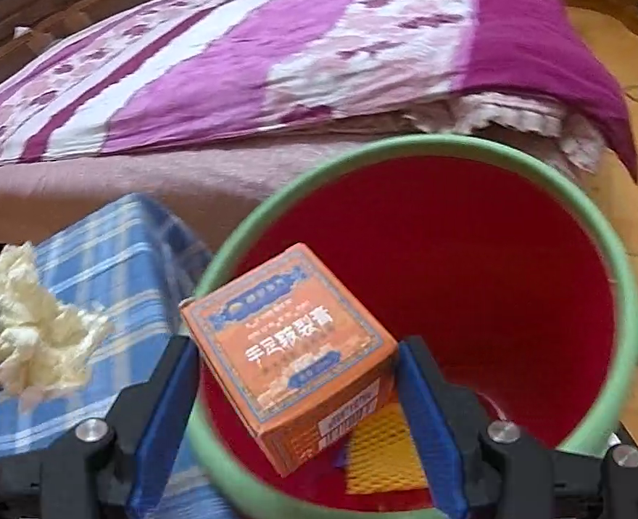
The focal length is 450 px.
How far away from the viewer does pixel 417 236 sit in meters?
0.324

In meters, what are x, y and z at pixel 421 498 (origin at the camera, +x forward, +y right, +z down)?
(0.318, 0.085, 0.194)

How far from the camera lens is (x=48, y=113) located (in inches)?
46.80

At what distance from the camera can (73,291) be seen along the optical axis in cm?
33.7

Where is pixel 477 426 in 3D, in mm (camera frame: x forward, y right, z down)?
(82, 32, 34)

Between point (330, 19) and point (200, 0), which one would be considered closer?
point (330, 19)

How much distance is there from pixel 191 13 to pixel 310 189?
1.763 metres

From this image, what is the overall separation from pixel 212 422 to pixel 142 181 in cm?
62.8

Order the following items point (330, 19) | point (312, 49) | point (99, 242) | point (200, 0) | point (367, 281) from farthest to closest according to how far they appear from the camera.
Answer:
point (200, 0), point (330, 19), point (312, 49), point (99, 242), point (367, 281)

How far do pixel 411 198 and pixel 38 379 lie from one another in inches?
10.00

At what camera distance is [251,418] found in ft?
0.340

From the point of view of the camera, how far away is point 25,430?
237 mm

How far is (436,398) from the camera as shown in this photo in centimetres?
9.2

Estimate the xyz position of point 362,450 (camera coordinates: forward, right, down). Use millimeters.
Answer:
(351, 38, 161)

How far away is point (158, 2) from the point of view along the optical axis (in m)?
2.010

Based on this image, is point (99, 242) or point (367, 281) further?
point (99, 242)

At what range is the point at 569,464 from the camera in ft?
0.239

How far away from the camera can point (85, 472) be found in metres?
0.064

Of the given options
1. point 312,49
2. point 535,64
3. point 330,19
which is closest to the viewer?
point 535,64

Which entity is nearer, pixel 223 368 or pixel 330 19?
pixel 223 368

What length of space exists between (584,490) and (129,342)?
27.6 centimetres

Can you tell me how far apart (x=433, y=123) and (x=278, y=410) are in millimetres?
472

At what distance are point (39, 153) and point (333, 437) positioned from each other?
3.900 ft
